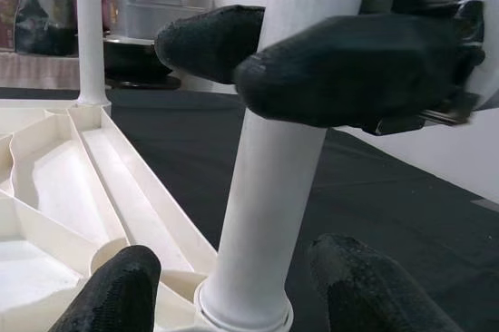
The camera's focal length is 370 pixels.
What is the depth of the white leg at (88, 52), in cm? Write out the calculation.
True span: about 3.5 cm
Endpoints: (79, 52), (103, 52)
Apparent span = 103 - 79 = 24 px
Depth = focal length * true span / apparent span = 370 * 3.5 / 24 = 54.0 cm
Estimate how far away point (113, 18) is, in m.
1.120
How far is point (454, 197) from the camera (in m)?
0.536
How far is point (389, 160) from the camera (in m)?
0.650
